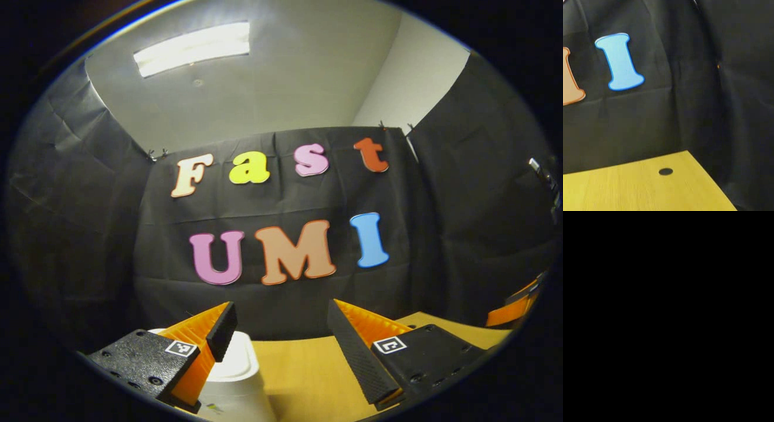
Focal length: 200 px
<question>What's the range from the camera to the surface at 727,159?
A. 99.1 centimetres B. 33.3 centimetres C. 57.5 centimetres</question>
<answer>A</answer>
<question>Given the surface at 575,34 and the surface at 732,151, return the one farther from the camera.
A. the surface at 732,151 B. the surface at 575,34</question>
<answer>A</answer>
<question>Verify: the surface at 696,188 has smaller depth from the camera than the surface at 644,34.
A. No B. Yes</question>
<answer>B</answer>
<question>Is the surface at 708,96 nearer than 200 centimetres to the camera or not?
A. No B. Yes</question>
<answer>B</answer>
<question>distance from camera to the surface at 654,196?
A. 92.0 centimetres B. 51.4 centimetres C. 28.7 centimetres</question>
<answer>B</answer>
